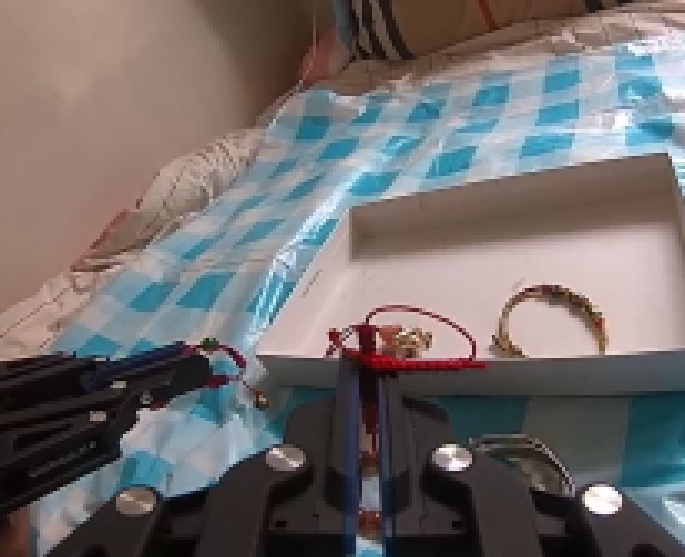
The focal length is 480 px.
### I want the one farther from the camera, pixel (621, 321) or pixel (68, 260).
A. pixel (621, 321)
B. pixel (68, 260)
B. pixel (68, 260)

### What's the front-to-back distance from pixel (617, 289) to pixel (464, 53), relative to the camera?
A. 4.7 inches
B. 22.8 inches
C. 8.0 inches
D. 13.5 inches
B. 22.8 inches

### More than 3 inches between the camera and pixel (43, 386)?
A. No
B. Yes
B. Yes

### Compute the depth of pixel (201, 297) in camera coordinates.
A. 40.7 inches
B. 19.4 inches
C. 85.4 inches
B. 19.4 inches

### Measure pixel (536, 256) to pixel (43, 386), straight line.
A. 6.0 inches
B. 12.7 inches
B. 12.7 inches

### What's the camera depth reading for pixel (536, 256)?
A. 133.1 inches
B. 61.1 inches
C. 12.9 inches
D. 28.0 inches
C. 12.9 inches

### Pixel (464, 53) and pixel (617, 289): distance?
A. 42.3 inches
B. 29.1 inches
B. 29.1 inches

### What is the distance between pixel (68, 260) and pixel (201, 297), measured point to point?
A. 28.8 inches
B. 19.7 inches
B. 19.7 inches

